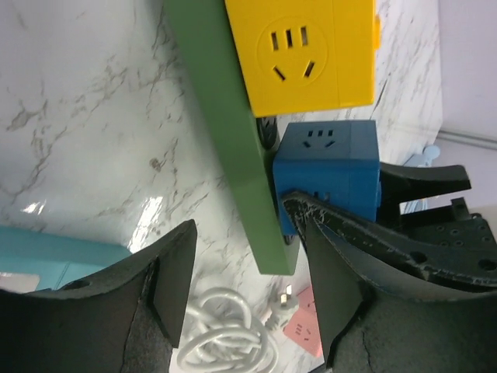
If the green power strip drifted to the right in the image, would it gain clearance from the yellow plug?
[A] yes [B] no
[B]

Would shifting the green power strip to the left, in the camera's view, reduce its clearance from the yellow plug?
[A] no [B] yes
[A]

